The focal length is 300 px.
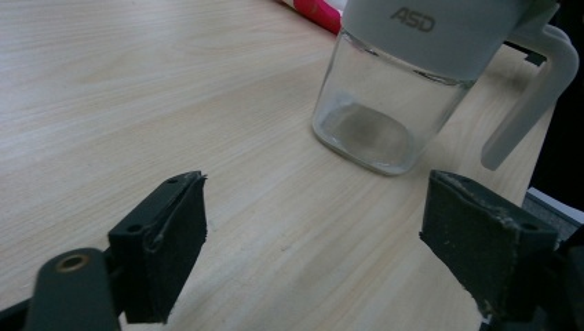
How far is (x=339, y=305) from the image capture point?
12.1cm

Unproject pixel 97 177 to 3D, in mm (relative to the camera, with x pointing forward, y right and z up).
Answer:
(137, -90, -5)

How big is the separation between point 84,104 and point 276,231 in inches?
5.13

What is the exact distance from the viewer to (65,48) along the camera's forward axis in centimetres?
19.9

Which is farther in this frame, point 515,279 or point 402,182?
point 402,182

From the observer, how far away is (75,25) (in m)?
0.22

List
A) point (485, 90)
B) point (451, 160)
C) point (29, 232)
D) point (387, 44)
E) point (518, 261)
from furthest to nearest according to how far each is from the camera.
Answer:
point (485, 90), point (451, 160), point (387, 44), point (29, 232), point (518, 261)

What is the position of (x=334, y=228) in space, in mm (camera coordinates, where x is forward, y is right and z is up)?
(146, 20, -30)

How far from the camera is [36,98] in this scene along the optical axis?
0.16 metres

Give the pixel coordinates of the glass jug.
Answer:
(384, 104)

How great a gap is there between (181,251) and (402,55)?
0.420ft

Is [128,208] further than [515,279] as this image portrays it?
Yes

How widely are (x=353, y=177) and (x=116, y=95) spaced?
0.15m

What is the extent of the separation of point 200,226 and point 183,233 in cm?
1.4

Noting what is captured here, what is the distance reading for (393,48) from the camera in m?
0.14

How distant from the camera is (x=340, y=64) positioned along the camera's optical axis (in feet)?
0.54

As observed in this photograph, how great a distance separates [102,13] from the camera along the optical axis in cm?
24.2

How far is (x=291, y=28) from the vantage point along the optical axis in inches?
11.83
